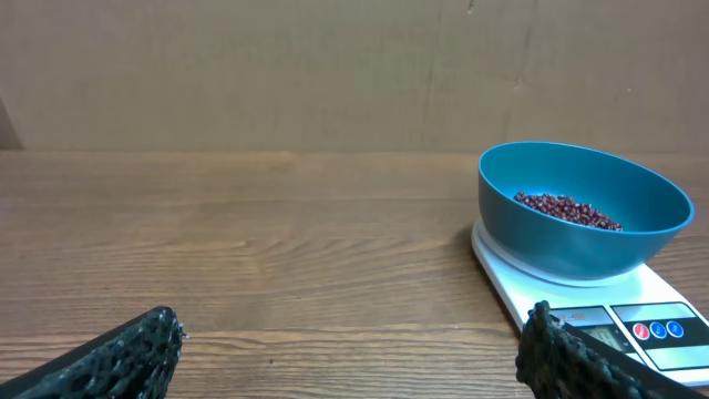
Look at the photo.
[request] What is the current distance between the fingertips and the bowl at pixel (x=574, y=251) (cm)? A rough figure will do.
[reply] roughly 24 cm
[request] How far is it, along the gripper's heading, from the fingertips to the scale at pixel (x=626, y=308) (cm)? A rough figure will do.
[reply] roughly 16 cm
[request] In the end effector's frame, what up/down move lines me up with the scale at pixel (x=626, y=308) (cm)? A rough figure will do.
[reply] down by 14 cm
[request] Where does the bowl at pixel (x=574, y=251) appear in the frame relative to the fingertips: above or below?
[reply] above
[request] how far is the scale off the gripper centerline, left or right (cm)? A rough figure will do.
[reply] right by 22 cm
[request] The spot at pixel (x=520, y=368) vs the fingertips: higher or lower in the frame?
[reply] lower
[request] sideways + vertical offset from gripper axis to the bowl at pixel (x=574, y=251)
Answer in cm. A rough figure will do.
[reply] right by 17 cm; down by 8 cm
